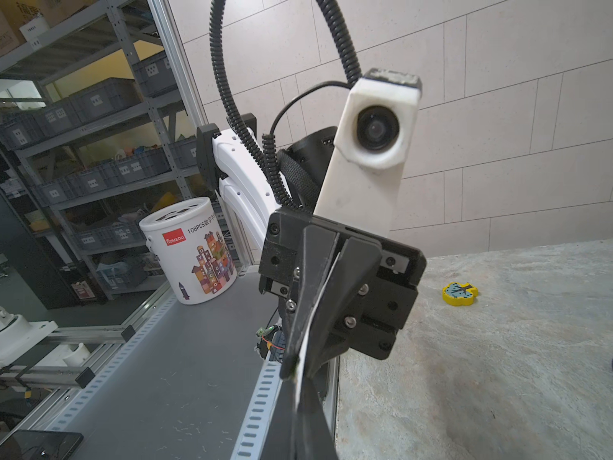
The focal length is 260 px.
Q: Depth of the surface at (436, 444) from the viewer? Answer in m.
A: Looks like 0.295 m.
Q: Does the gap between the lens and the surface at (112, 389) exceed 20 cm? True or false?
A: True
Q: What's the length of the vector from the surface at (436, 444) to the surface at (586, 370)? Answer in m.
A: approx 0.216 m
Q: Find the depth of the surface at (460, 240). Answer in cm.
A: I'd say 66.0 cm.
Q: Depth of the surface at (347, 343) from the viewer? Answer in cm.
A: I'd estimate 15.8 cm.
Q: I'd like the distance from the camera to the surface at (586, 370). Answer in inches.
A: Looks like 13.2 in.
